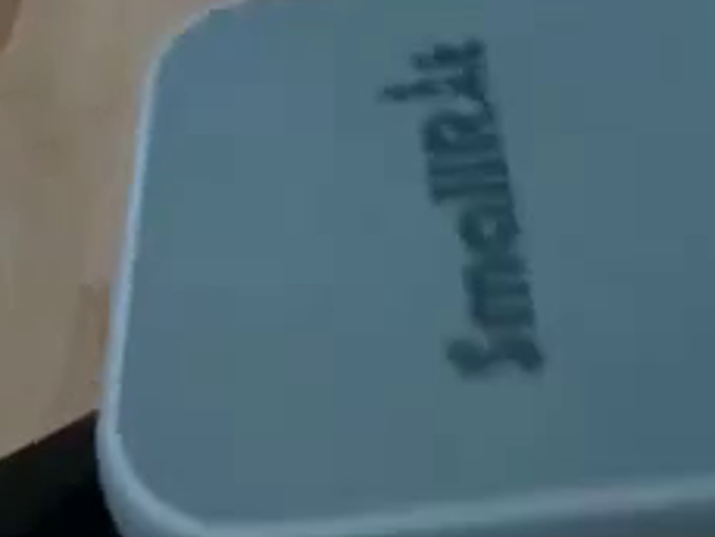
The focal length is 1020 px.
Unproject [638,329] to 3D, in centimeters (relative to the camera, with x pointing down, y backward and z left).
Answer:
(0.4, -7.2, -2.1)

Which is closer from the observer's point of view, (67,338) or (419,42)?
(419,42)

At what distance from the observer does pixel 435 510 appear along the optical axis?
0.07 m

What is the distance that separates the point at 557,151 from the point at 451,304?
0.055ft

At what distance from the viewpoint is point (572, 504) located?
6.7 cm

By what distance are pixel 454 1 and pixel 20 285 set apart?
20.9 cm

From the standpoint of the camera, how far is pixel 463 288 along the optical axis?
0.251 ft

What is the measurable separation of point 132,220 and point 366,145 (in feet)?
0.07

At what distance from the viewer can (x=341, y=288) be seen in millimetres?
78

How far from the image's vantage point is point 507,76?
0.09 m

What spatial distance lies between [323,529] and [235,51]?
0.05 metres

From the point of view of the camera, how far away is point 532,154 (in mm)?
83

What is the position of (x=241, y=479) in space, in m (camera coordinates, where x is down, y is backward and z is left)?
(0.015, -0.071, 0.008)

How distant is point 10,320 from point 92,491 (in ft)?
0.65

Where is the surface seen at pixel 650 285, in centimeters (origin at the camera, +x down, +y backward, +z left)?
(0.1, -7.4, -2.2)

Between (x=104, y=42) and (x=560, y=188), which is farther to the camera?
(x=104, y=42)

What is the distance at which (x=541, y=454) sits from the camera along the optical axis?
6.9cm

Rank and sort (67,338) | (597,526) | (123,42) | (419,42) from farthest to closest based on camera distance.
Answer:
(123,42), (67,338), (419,42), (597,526)

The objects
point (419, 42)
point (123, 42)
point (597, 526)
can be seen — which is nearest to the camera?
point (597, 526)

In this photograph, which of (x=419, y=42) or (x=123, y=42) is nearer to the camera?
(x=419, y=42)

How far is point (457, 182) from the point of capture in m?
0.08

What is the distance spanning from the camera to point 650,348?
0.234ft

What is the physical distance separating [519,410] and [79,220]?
23.4 centimetres
